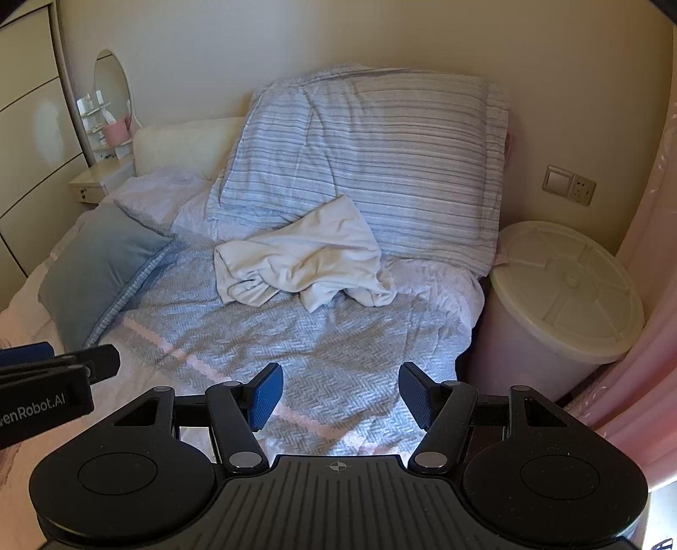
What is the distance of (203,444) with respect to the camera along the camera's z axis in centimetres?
46.2

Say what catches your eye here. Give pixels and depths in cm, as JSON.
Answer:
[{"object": "crumpled white garment", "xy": [301, 262], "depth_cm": 69.0}, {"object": "blue herringbone bedspread", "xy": [339, 339], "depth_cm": 58.4}, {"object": "large striped pillow", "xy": [372, 161], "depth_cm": 68.6}, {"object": "white lidded bin", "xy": [563, 292], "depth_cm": 63.0}, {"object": "blue cushion", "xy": [97, 271], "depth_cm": 64.3}]

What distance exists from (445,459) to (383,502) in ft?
0.063

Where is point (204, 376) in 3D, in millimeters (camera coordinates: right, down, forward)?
(-239, 157, 557)

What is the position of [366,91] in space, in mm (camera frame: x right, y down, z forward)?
(95, -519, 680)

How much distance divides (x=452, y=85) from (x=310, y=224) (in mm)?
499

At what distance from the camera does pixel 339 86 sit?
0.722m

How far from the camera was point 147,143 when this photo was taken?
1101 millimetres

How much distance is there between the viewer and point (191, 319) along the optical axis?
2.182 ft

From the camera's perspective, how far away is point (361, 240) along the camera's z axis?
2.306 feet

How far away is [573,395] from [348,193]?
92.0cm

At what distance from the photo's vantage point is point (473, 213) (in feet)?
2.128

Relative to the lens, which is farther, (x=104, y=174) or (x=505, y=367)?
(x=104, y=174)

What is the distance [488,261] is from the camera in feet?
2.202

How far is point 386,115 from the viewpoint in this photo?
2.156 feet

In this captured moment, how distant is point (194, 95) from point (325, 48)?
0.617m

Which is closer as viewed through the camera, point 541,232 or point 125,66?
point 541,232

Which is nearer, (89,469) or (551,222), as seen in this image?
(89,469)
